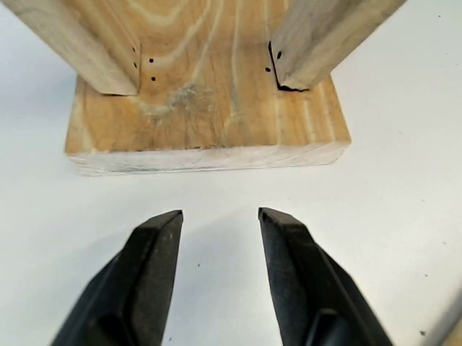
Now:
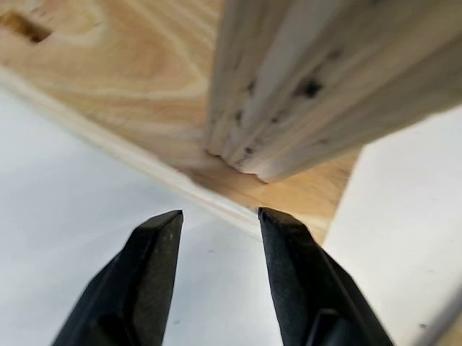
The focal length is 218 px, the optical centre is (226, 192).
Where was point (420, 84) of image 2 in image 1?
moved
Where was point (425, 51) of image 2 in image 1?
moved
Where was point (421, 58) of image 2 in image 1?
moved
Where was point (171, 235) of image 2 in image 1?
on the gripper
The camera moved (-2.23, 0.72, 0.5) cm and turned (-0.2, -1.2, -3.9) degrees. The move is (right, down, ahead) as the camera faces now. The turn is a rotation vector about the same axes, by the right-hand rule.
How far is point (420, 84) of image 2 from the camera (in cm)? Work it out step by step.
In image 1: it moved, so can't triangulate
Depth ≈ 4.9 cm
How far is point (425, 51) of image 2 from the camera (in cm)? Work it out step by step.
In image 1: it moved, so can't triangulate
Depth ≈ 4.3 cm
